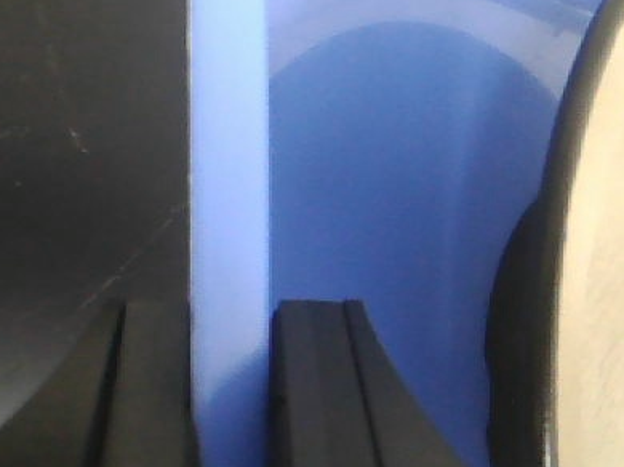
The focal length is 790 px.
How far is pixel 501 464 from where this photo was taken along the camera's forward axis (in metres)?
0.13

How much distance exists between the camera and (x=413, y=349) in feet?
0.66

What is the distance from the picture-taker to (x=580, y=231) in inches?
6.18

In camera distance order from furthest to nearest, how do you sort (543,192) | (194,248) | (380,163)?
(380,163) → (543,192) → (194,248)

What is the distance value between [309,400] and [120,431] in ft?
0.06

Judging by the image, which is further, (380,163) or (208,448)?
(380,163)

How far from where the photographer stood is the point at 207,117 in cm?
10.4

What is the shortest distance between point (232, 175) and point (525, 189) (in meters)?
0.14

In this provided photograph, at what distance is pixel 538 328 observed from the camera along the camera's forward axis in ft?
0.40

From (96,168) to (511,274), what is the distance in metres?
0.23

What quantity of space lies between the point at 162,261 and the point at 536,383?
0.905 ft

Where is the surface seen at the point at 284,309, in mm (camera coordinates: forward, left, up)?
(101, 4, -10)

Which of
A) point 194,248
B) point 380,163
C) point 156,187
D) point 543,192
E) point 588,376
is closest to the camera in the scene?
point 194,248

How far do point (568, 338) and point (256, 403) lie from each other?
96mm

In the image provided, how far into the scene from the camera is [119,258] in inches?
14.29

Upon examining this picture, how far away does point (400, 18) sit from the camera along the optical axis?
0.657 ft

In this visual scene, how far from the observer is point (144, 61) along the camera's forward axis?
1.246 feet

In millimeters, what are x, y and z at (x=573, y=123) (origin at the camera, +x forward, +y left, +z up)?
(128, -41, 17)

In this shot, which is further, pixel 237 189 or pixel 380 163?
pixel 380 163

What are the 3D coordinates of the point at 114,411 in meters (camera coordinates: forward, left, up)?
(0.083, 0.021, -0.019)

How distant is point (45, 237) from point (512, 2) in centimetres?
22.1

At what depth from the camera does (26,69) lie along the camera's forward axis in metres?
0.34
